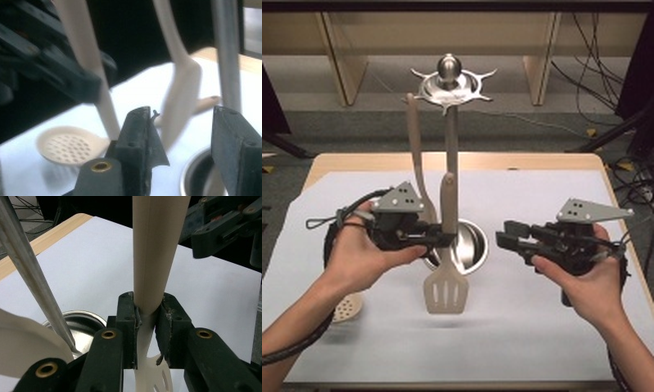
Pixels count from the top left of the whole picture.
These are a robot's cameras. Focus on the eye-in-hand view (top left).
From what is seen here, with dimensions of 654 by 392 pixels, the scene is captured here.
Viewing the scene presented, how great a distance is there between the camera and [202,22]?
1329mm

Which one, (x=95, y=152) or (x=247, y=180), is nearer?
(x=247, y=180)

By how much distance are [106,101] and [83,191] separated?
0.357 feet

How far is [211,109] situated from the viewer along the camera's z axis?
0.435 meters

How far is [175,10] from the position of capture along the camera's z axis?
1.253m

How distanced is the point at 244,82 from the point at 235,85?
0.939 ft

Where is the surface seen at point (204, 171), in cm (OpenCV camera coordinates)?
(10.0, 10.0, 32.2)

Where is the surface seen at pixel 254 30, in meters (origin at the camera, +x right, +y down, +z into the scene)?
(1.136, -0.628, 2.175)

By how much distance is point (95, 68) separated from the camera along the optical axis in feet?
0.521

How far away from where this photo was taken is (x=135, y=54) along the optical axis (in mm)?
1148

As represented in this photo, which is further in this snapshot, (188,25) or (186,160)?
(188,25)

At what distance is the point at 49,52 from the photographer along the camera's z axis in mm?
160

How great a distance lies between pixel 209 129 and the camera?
0.392 metres

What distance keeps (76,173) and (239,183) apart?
0.356 meters

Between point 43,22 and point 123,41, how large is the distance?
925mm

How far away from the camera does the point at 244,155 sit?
68mm

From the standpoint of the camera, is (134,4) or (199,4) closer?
(134,4)
